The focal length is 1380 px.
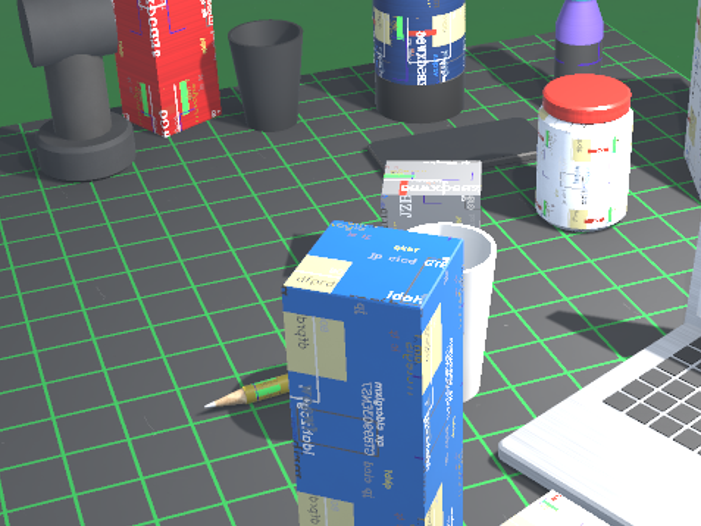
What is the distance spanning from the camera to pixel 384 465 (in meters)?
0.681

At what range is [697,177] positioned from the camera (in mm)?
1183

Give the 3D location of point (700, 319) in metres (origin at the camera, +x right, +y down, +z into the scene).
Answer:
(0.250, 0.040, 0.980)

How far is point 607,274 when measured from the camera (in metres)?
1.074

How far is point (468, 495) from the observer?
85.5 centimetres

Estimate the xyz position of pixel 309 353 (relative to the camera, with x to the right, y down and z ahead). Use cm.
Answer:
(-2.0, 4.3, 66.2)

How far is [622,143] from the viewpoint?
3.594 feet

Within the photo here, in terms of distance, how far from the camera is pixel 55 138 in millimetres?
1245

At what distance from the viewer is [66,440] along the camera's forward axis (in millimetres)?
921

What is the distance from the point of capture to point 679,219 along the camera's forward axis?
1.144 m

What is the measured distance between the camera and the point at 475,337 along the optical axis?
2.986ft

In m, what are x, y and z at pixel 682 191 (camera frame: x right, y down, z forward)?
(0.287, -0.062, 1.185)
